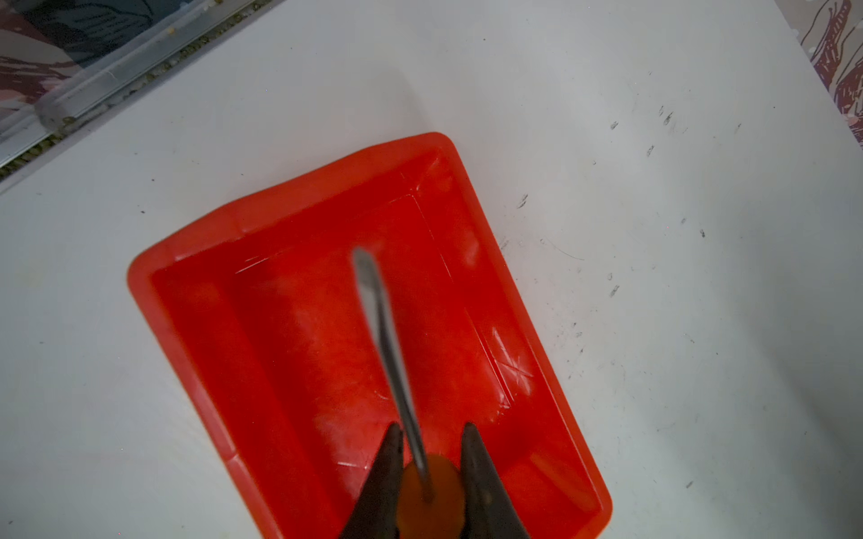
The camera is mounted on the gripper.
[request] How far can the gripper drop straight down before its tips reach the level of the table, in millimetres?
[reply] 93
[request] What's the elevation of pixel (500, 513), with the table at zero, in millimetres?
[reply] 133
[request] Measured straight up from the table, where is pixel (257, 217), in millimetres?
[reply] 59
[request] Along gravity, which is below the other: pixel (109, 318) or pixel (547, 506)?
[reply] pixel (109, 318)
